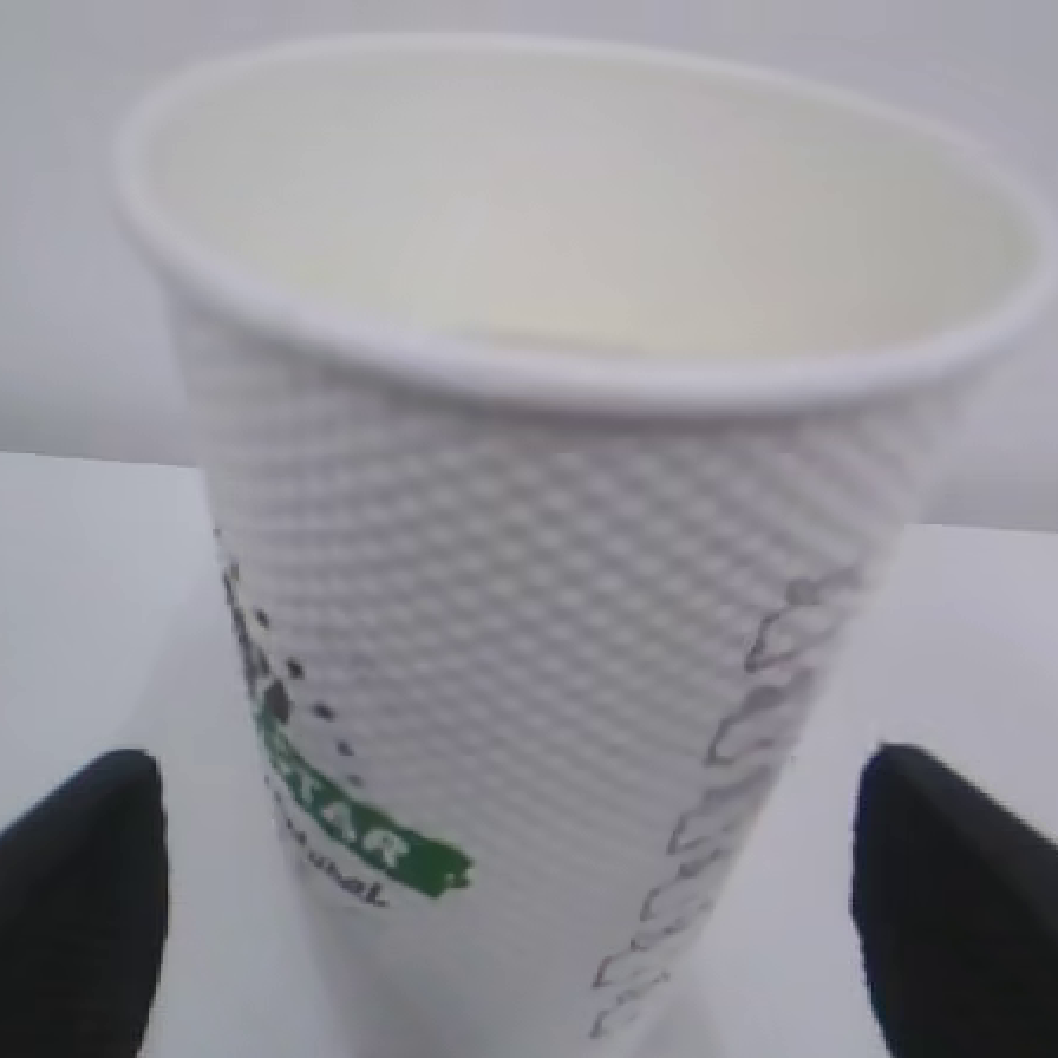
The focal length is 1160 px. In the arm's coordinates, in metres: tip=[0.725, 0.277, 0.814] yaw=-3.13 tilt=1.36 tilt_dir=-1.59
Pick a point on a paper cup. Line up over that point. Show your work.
Paper cup: pixel (560, 593)
Spot straight below the gripper: (478, 1006)
Offset right in the picture ≈ -0.002 m
Offset up in the picture ≈ -0.015 m (measured parallel to the ground, though from here the point appears above the landing spot)
Picture right, in the arm's axes = (cos(yaw), sin(yaw)) = (cos(-3.13), sin(-3.13)) = (-1.000, -0.012)
Picture up, in the arm's axes = (-sin(yaw), cos(yaw)) = (0.012, -1.000)
Move = offset right × picture right + offset up × picture up = -0.002 × (-1.000, -0.012) + (-0.015) × (0.012, -1.000) = (0.002, 0.015) m
Target = tip + move = (0.725, 0.277) + (0.002, 0.015) = (0.727, 0.292) m
Distance to move = √(0.002² + 0.015²) = 0.015 m
Lined up already (within 0.02 m)? 0.015 < 0.02, so yes
